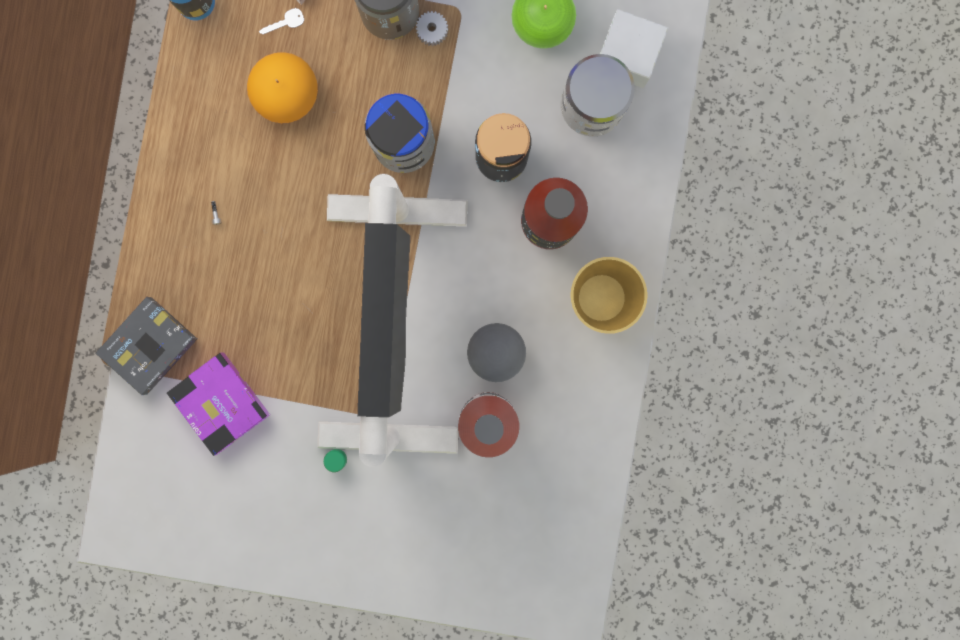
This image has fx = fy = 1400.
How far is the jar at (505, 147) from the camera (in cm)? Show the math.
Physical span ≈ 5.8 cm
Endpoints: (475, 147), (530, 147)
Span in pixels = 530 − 475 = 55 px
Distance from the camera = focal length × physical span / span in pixels = 1400 × 5.8 / 55 = 147.6 cm
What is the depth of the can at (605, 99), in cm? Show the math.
Physical span ≈ 7.1 cm
Endpoints: (567, 80), (626, 110)
Span in pixels = √((626 − 567)² + (110 − 80)²) = 66 px
Distance from the camera = focal length × physical span / span in pixels = 1400 × 7.1 / 66 = 150.6 cm
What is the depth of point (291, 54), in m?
1.558
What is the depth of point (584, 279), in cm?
157.7
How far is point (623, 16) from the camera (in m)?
1.549
